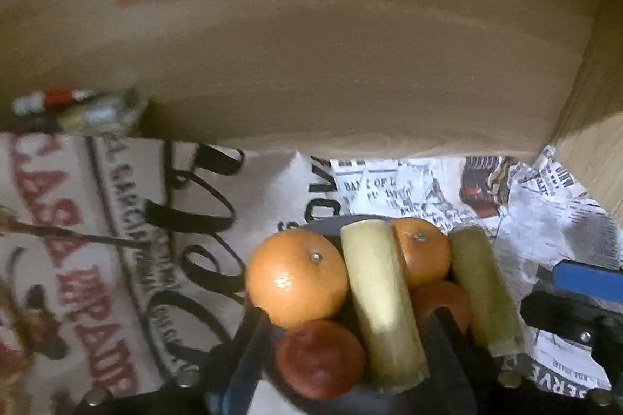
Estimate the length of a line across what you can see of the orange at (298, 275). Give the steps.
Physical size ≈ 6.4 cm
Edges: (246, 290), (343, 263)
Apparent size = √((343 - 246)² + (290 - 263)²) = 101 px
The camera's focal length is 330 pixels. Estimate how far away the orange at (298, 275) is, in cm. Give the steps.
Depth = focal length · physical size / apparent size = 330 · 6.4 / 101 = 20.9 cm
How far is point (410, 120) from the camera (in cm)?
33.1
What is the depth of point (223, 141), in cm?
28.0
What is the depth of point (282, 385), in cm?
17.5
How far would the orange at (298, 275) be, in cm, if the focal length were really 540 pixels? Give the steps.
Depth = focal length · physical size / apparent size = 540 · 6.4 / 101 = 34.2 cm
